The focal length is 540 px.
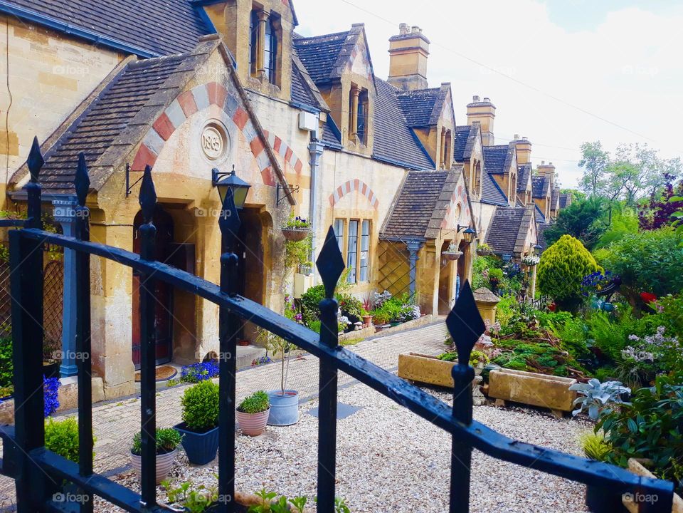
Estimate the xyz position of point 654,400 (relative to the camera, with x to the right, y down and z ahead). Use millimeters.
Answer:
(3089, 1420, 5305)

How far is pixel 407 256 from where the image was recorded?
1827 centimetres

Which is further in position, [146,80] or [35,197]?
[146,80]

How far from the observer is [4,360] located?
7.25 metres

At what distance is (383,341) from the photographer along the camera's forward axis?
13719 mm

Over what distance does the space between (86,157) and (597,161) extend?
209 feet

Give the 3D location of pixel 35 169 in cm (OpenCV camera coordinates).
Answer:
(-137, -39, 241)

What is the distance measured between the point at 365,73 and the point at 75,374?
12.8 m

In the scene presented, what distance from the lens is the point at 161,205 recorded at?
389 inches

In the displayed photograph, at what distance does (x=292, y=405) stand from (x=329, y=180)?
872 cm

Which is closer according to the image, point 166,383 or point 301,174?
point 166,383

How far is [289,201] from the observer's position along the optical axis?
11.4 metres

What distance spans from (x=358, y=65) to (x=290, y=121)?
4.63 m

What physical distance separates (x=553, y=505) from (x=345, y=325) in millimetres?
9200

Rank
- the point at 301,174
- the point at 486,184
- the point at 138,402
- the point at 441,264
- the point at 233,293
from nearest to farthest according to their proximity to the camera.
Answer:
the point at 233,293
the point at 138,402
the point at 301,174
the point at 441,264
the point at 486,184

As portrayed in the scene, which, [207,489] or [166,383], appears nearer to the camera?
[207,489]

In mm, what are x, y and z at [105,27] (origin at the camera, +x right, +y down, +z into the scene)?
(-4146, -4021, 9461)

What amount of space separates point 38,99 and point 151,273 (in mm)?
7994

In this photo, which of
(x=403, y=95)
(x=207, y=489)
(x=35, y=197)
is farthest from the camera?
(x=403, y=95)

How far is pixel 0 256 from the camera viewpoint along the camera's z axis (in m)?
7.70

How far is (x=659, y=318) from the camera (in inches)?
343

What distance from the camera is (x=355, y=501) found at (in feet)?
17.3

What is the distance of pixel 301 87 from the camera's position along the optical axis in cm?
1457
